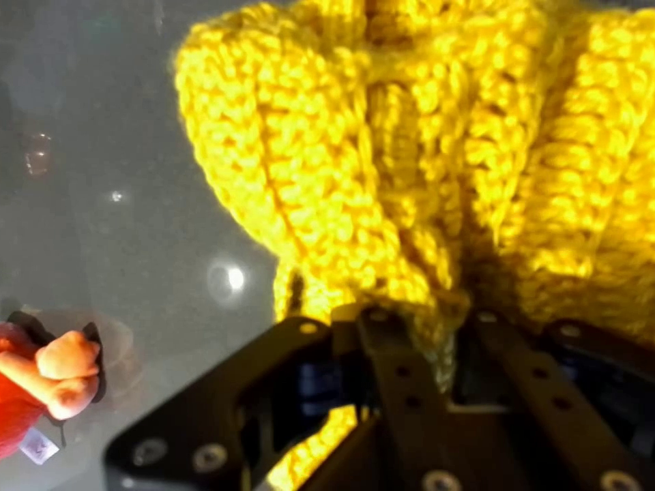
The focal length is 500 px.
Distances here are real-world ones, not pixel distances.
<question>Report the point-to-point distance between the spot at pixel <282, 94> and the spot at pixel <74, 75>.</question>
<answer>23.5 centimeters</answer>
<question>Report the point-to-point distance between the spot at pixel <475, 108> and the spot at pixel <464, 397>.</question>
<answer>7.3 centimeters</answer>
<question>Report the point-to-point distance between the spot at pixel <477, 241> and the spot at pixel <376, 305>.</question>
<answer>3.2 centimeters</answer>
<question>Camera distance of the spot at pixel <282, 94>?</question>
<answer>11.7 centimeters</answer>
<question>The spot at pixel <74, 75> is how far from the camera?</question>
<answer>29.5 centimeters</answer>
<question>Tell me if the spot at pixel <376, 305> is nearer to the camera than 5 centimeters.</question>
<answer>Nope</answer>
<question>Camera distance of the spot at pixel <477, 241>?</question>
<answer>13.2 centimeters</answer>
